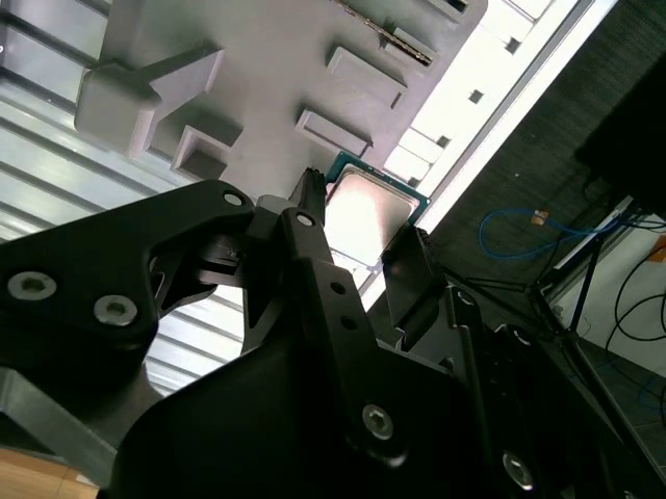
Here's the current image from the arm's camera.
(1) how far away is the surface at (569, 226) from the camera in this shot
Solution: about 130 centimetres
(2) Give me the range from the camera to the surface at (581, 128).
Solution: about 114 centimetres
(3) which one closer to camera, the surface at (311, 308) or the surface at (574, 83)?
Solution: the surface at (311, 308)
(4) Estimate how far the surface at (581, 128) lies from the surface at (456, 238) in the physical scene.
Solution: about 47 centimetres
